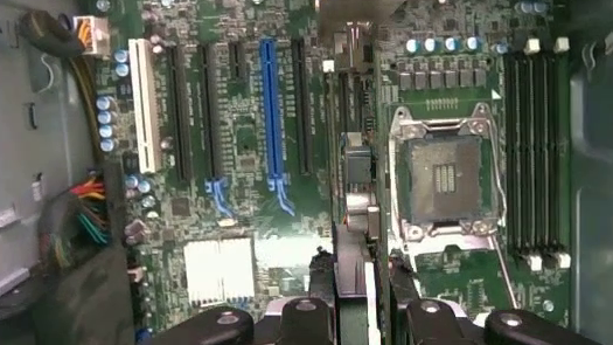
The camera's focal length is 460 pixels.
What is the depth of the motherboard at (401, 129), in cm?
31.2
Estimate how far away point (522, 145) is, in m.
0.318
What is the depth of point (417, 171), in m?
0.316
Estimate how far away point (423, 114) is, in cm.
31.6
